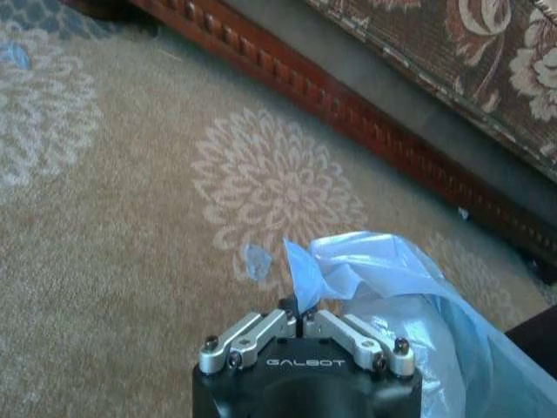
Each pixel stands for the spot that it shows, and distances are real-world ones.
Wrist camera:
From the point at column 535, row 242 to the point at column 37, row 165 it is 130.9 centimeters.
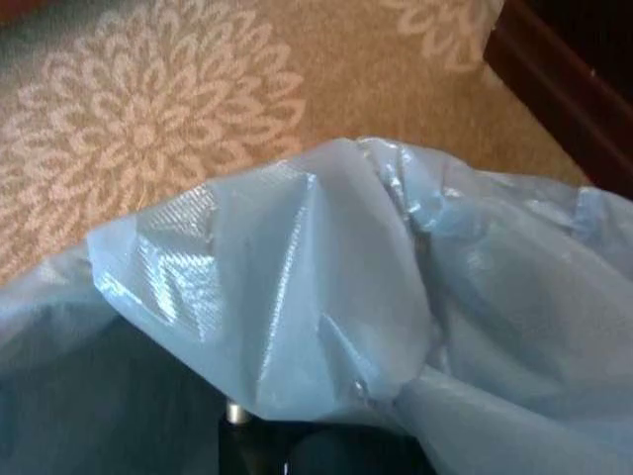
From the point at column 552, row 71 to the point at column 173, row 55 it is 50.8 centimeters.
